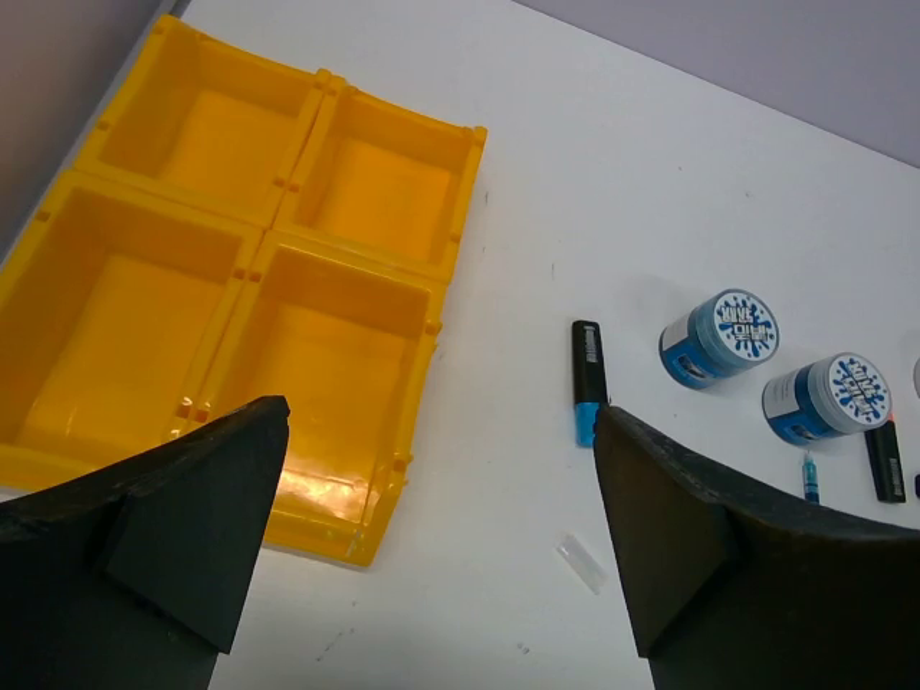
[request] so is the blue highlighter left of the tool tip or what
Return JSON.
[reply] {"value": false}
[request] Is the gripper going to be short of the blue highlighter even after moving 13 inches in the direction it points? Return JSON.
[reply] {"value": false}
